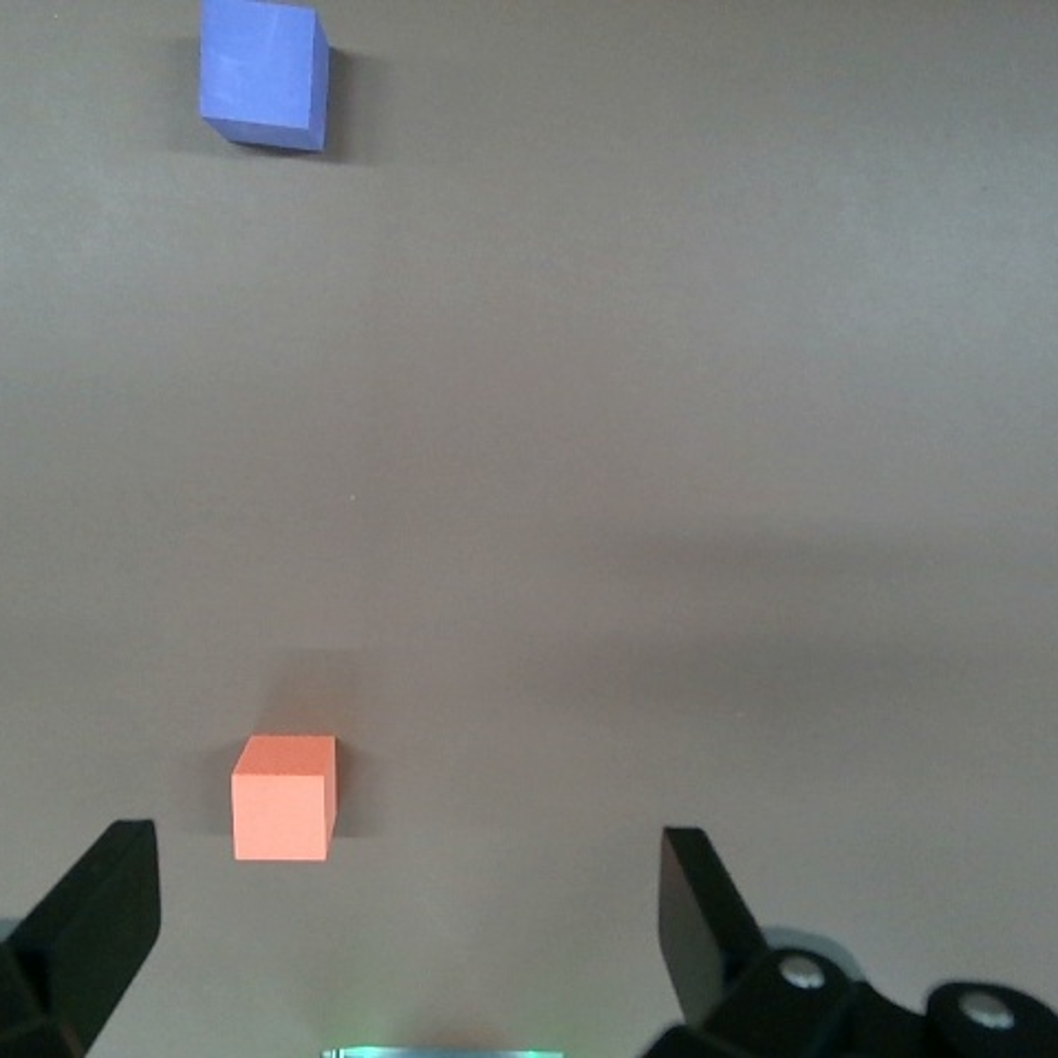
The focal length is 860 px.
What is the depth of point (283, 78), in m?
0.456
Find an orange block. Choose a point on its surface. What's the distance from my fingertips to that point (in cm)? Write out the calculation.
Where the fingertips would meet: at (416, 843), depth ≈ 16.4 cm
Orange block: at (283, 776), depth ≈ 55.6 cm
Forward = object depth − fingertip depth = 55.6 − 16.4 = 39.2 cm
Right of the fingertips ≈ -11.3 cm
Down from the fingertips ≈ 10.0 cm
Distance = √(forward² + right² + down²) = √(39.2² + (-11.3)² + 10.0²) = 42.0 cm
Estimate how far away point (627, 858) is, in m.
0.640
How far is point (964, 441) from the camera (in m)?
0.578
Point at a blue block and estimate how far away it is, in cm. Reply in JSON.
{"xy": [263, 89], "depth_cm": 45.7}
